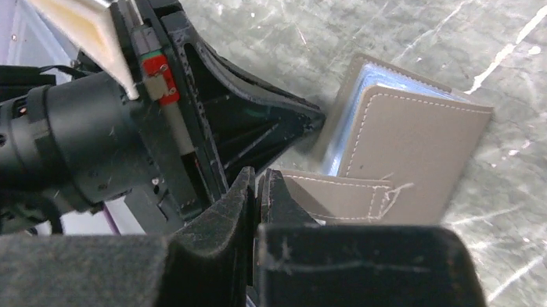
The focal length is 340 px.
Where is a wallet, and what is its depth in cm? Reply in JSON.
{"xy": [399, 137], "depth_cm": 16.2}
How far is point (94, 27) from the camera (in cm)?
10.0
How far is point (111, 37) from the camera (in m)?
0.104
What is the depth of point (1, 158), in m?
0.129
